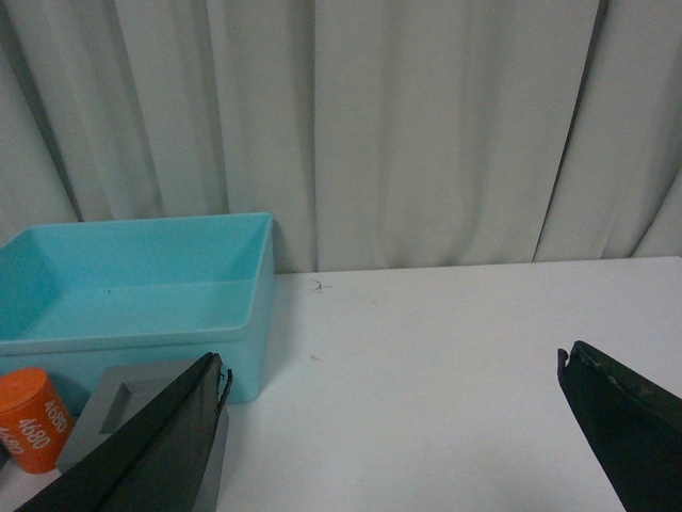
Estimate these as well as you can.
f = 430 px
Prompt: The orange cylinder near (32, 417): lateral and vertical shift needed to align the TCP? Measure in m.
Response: 0.252 metres left and 0.202 metres down

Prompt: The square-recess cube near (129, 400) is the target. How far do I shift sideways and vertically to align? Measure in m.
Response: 0.179 metres left and 0.197 metres down

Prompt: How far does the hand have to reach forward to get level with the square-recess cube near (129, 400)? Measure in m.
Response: around 0.160 metres

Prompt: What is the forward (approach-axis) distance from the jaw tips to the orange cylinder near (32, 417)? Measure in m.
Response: around 0.148 metres

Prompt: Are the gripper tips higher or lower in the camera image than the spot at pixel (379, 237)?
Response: lower

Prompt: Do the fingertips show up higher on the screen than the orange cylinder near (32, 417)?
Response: yes

